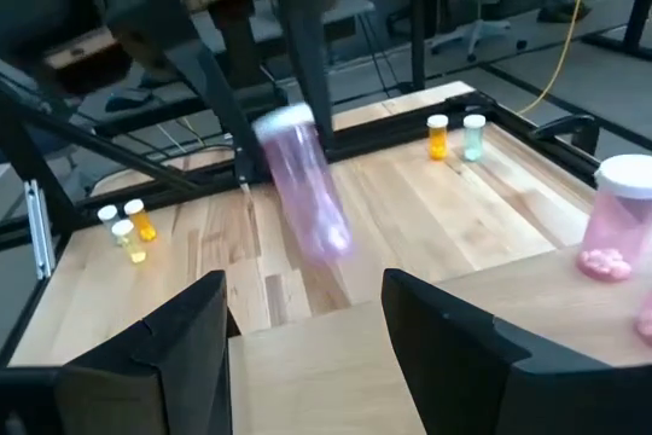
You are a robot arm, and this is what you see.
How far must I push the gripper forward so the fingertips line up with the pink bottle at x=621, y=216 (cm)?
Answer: 7.1 centimeters.
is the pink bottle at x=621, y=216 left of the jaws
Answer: No.
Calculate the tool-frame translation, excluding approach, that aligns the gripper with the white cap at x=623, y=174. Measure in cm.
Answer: Right 14.5 centimeters, up 1.3 centimeters.
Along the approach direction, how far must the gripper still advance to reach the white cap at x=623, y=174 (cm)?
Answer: 7.2 centimeters.
